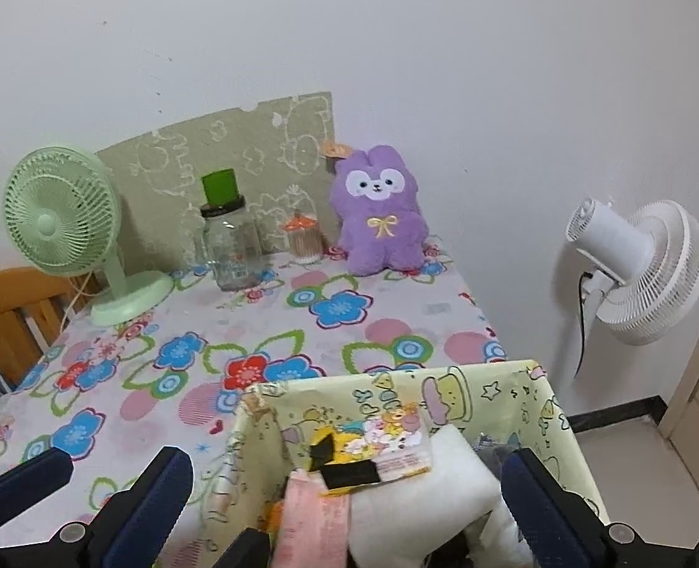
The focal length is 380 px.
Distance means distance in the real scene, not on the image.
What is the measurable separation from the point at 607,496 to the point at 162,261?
4.449ft

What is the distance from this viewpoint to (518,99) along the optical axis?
1.967ft

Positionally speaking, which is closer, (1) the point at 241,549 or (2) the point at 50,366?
(1) the point at 241,549

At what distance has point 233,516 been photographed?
0.539 ft

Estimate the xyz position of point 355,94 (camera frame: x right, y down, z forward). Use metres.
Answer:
(0.010, -0.326, 0.599)

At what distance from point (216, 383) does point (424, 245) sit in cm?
42.1

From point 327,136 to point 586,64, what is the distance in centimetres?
53.1

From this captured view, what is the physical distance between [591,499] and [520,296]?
70.2 cm

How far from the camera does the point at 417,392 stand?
23.4 cm

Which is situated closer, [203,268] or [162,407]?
[162,407]

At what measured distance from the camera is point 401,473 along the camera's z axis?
192 millimetres

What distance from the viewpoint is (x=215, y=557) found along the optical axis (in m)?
0.136

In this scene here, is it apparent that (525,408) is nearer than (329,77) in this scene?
Yes

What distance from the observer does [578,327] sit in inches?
32.59

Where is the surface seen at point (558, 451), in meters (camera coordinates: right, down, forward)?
(0.115, 0.087, 0.171)

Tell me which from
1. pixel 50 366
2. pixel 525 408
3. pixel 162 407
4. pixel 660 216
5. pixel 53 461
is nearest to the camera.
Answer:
pixel 53 461

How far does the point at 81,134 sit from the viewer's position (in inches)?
22.72

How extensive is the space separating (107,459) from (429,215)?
2.087ft

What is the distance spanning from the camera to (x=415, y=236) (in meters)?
0.573

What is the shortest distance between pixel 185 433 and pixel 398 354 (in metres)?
0.238

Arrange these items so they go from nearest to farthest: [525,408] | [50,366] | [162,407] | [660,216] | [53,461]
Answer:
[53,461], [525,408], [162,407], [50,366], [660,216]

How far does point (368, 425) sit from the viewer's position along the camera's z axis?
21.9 cm

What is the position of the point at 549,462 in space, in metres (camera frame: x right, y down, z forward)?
(0.114, 0.095, 0.176)
